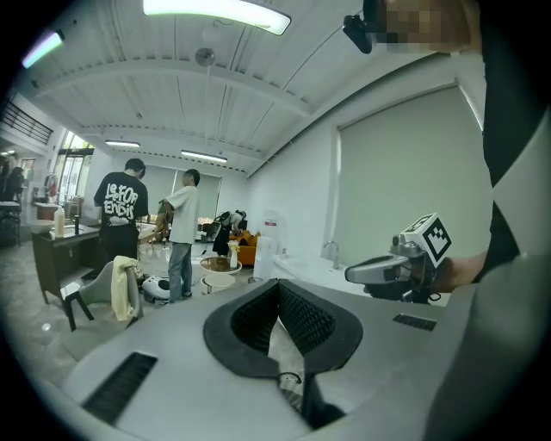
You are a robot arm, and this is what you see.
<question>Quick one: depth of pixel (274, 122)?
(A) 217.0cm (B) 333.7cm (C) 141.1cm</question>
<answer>(A) 217.0cm</answer>
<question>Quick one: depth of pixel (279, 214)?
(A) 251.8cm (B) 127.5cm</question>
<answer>(A) 251.8cm</answer>
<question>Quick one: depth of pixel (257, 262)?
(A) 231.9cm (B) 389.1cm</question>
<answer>(A) 231.9cm</answer>
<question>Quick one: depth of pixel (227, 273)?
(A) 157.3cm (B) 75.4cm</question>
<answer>(A) 157.3cm</answer>
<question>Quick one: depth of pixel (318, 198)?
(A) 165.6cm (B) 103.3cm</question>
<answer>(A) 165.6cm</answer>
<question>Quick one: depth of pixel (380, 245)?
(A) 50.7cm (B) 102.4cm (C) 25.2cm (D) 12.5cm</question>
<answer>(B) 102.4cm</answer>
